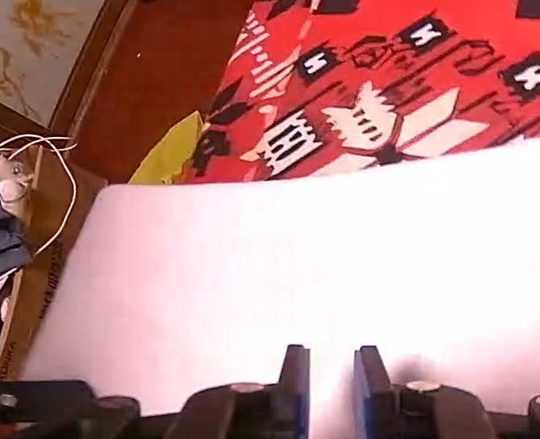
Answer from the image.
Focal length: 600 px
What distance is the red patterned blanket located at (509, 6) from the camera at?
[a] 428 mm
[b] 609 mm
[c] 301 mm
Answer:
c
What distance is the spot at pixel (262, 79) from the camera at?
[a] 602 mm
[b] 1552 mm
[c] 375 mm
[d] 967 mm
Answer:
c
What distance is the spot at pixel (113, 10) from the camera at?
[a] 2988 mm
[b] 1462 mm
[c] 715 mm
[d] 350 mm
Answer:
b
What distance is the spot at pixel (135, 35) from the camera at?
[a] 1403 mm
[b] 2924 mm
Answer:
a
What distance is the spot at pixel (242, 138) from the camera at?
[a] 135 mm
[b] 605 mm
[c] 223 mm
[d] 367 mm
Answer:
d
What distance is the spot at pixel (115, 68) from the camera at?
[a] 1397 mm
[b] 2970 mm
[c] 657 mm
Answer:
a
